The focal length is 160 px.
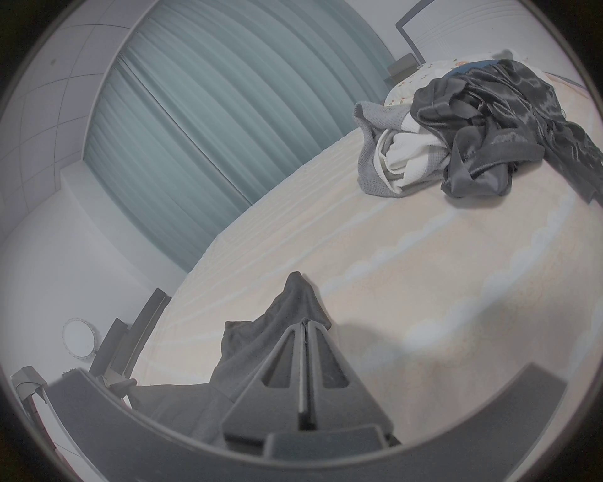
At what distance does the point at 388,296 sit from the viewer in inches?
4.41

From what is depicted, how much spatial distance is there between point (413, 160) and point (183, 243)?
7.775ft

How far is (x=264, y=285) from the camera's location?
235mm

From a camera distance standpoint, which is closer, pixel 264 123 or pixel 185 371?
pixel 185 371

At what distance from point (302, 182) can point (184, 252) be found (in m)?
2.14

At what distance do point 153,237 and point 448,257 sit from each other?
8.889ft

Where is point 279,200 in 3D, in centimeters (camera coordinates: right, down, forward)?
(-7.9, -14.8, 58.3)

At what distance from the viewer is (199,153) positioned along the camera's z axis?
4.023ft

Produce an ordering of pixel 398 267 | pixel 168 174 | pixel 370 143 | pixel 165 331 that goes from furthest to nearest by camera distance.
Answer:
pixel 168 174 > pixel 165 331 > pixel 370 143 > pixel 398 267

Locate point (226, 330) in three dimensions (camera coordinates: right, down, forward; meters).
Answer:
(-0.104, 0.125, 0.198)

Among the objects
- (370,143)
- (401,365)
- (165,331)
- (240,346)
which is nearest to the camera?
(401,365)

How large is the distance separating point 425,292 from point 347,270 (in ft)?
0.25

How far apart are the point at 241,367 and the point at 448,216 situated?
267 mm

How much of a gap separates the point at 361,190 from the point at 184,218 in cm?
200.7

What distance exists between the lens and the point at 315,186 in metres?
0.42

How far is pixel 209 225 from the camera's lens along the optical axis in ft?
5.48

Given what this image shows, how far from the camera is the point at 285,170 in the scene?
131.4 cm

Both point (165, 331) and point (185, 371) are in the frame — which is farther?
point (165, 331)

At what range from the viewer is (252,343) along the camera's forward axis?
0.506 feet

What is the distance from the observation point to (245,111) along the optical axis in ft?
3.41

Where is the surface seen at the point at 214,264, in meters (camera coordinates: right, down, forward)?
(-0.340, 0.091, 0.591)

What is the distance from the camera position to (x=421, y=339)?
0.251 ft

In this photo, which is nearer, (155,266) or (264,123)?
(264,123)
